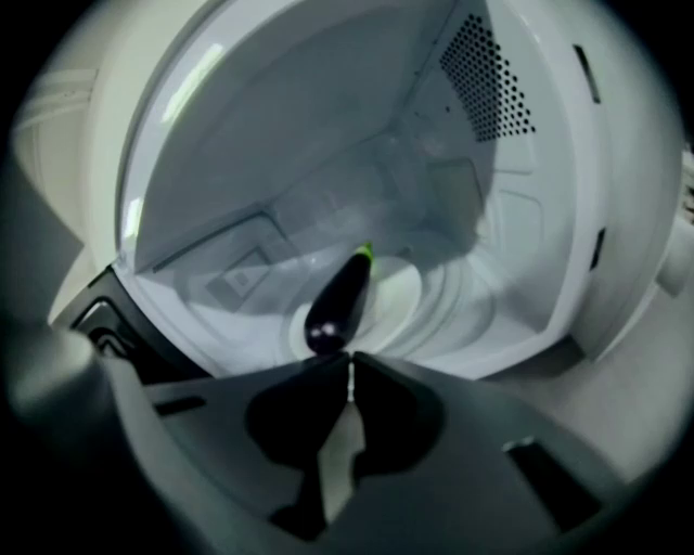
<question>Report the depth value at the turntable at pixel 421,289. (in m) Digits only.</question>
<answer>0.147</answer>
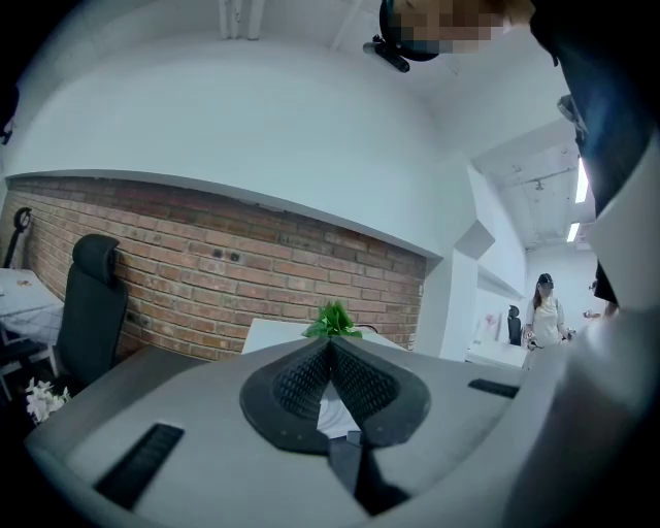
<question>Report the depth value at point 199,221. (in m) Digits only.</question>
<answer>0.498</answer>
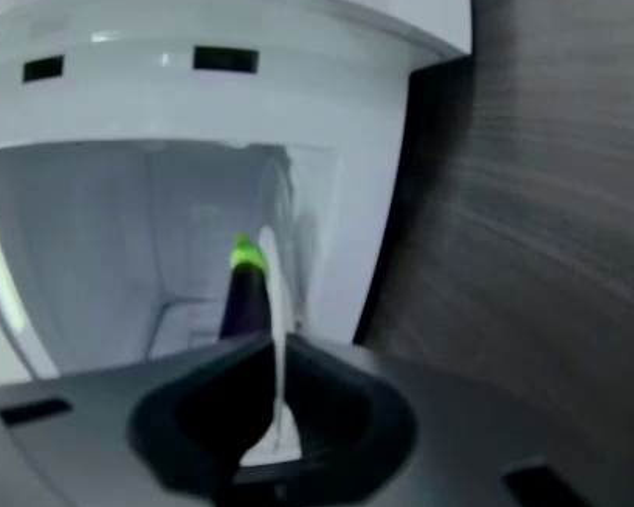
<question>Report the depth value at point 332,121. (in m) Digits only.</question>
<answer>0.087</answer>
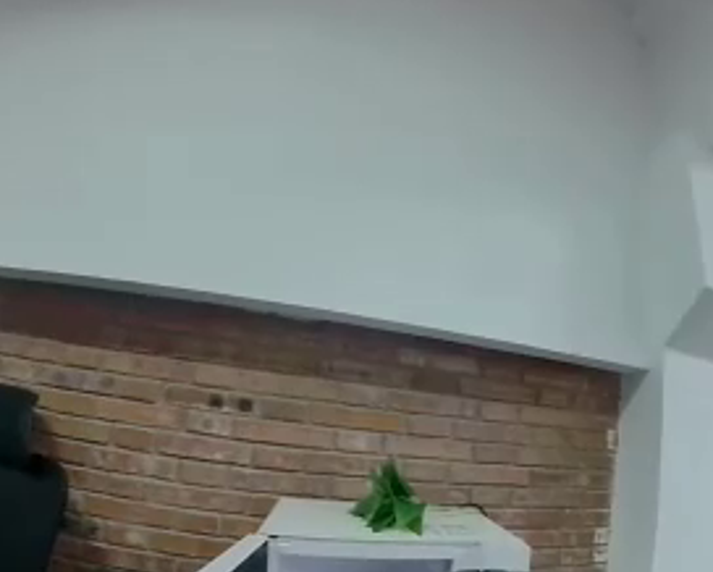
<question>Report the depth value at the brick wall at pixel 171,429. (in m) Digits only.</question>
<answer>0.906</answer>
